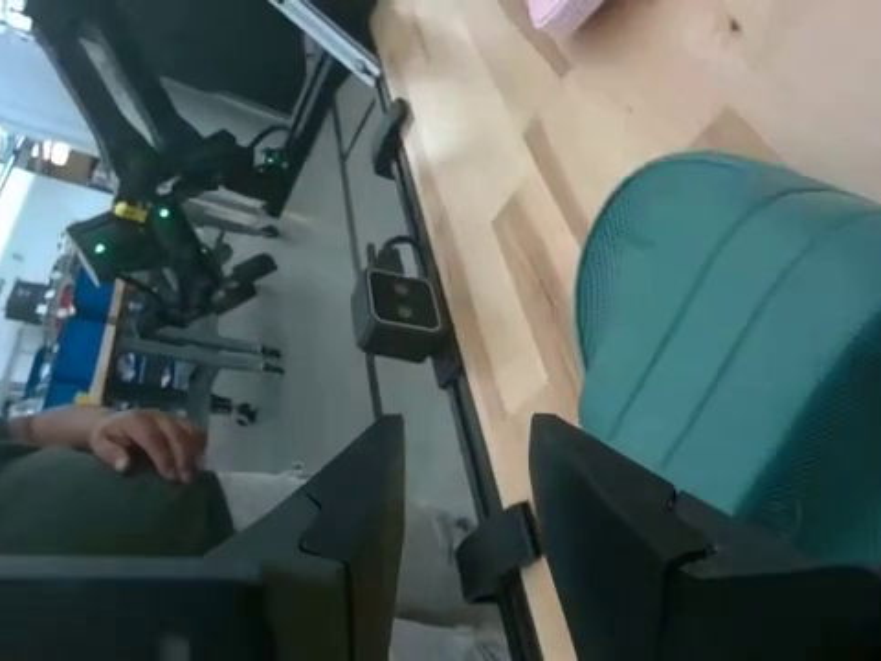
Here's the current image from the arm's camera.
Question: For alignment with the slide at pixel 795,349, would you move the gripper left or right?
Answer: Confirmed: right.

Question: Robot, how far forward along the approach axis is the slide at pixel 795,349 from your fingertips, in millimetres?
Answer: It's 13 mm.

